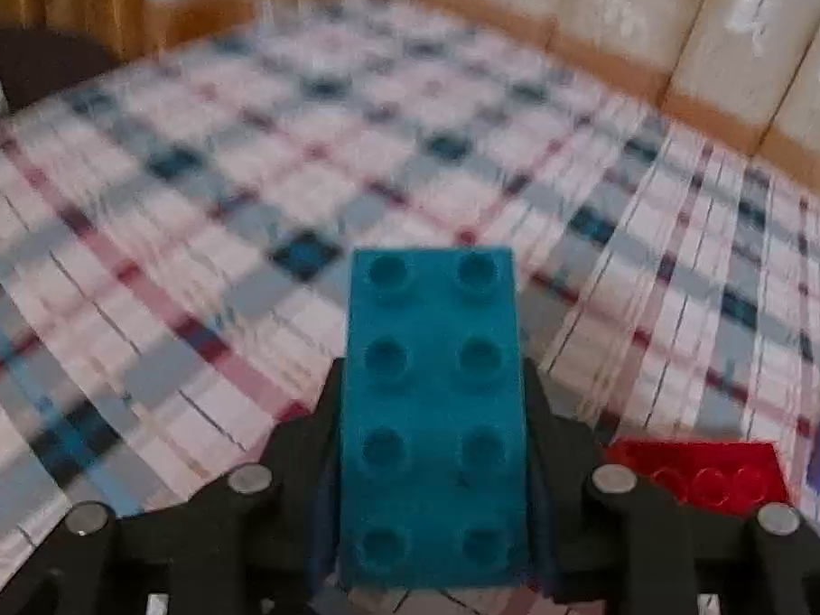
I need the width of the teal studded brick at 431,414. 3.3cm
Estimate the distance from the camera to the teal studded brick at 431,414. 9.4cm
